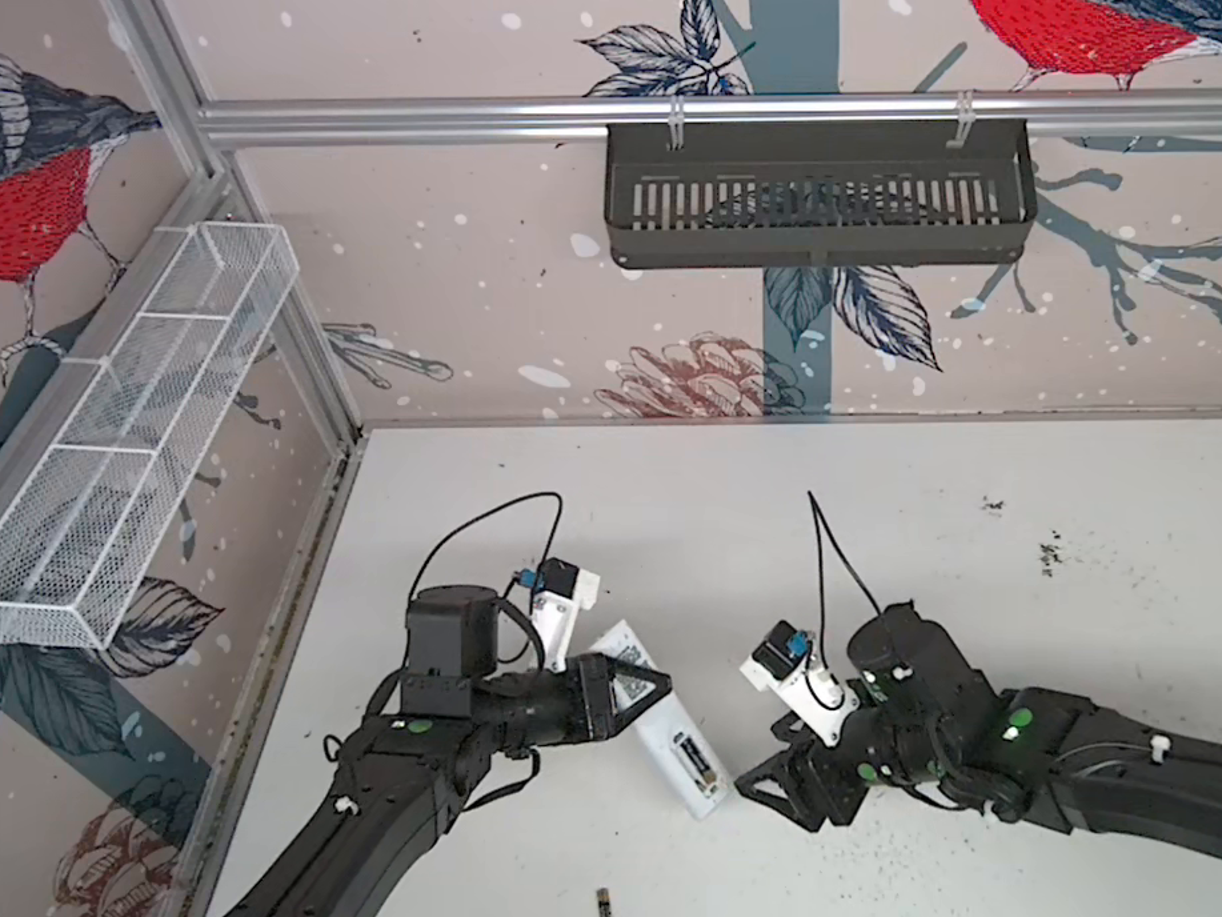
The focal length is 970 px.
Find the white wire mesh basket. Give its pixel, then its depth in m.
(65, 568), 0.720 m
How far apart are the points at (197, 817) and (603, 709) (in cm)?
51.1
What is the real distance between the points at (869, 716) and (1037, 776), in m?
0.159
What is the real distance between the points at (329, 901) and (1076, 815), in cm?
42.2
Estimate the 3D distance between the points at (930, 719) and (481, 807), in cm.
33.0
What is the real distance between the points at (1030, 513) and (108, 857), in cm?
98.5
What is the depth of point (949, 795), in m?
0.619
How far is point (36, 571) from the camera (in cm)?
71.4
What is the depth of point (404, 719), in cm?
65.3
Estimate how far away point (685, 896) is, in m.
0.865
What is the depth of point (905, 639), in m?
0.641
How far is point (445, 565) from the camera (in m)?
0.675
